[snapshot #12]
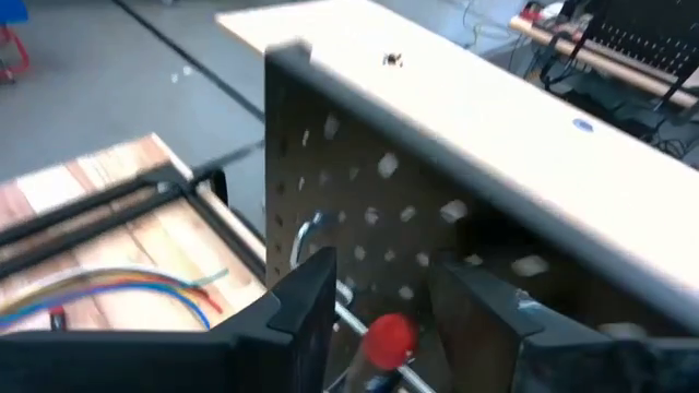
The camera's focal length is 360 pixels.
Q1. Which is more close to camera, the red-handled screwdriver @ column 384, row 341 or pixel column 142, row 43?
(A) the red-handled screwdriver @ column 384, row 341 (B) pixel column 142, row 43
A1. A

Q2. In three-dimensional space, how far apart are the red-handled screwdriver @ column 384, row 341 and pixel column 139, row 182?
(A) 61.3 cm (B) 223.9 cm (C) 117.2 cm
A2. A

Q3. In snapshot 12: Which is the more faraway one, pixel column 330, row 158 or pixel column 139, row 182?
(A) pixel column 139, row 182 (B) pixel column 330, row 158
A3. A

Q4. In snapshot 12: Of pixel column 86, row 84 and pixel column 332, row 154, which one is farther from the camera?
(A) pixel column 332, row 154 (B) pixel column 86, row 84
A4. B

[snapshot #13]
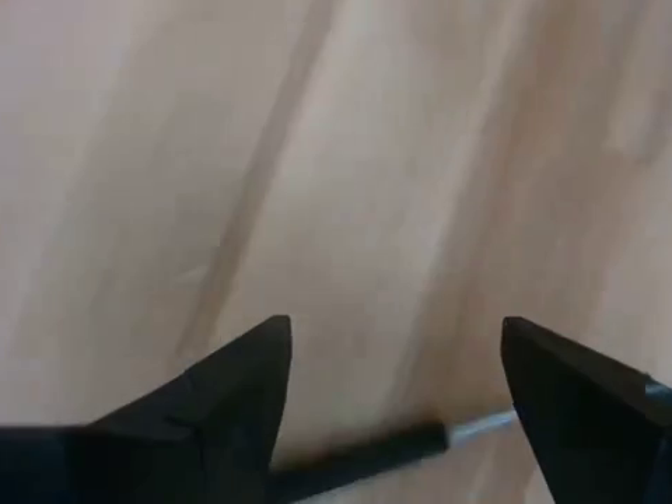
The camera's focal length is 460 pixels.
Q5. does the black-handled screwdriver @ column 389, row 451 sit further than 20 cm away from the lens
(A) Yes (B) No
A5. B

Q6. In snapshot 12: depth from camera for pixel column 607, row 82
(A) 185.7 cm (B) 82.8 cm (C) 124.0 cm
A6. A

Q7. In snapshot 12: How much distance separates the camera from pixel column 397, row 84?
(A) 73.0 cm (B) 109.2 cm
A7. B

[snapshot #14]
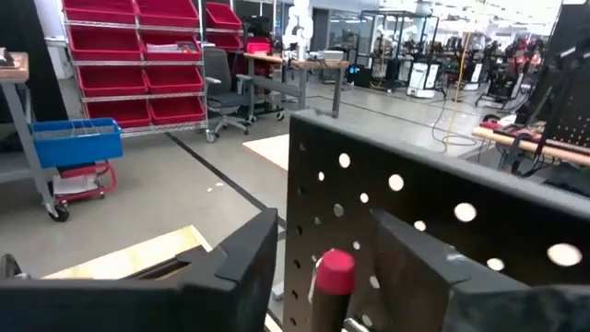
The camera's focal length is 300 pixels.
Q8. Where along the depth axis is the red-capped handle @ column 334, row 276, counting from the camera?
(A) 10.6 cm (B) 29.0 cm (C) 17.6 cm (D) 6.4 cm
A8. A

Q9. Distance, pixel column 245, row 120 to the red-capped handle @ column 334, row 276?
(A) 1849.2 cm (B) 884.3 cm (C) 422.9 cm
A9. C

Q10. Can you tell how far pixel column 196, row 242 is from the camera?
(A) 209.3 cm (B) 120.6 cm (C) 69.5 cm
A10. C

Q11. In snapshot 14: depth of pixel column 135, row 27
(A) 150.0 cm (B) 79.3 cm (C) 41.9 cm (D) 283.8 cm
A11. D

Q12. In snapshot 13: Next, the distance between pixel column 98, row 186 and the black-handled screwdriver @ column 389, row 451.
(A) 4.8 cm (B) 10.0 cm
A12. B

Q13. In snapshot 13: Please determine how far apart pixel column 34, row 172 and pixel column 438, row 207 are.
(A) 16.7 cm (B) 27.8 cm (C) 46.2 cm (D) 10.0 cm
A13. D

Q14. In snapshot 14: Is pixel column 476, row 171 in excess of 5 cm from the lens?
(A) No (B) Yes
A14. B

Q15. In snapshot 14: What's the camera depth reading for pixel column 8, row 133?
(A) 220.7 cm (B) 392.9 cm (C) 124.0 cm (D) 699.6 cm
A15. A

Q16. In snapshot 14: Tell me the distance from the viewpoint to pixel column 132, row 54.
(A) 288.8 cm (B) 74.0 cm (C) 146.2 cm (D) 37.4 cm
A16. A

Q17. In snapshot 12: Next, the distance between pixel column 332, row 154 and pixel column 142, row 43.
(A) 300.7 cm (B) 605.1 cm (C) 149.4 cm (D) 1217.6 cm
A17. A

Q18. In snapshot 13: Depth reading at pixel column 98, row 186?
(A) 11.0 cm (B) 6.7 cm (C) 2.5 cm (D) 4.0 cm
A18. A

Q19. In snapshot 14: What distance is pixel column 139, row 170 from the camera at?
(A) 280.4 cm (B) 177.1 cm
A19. A

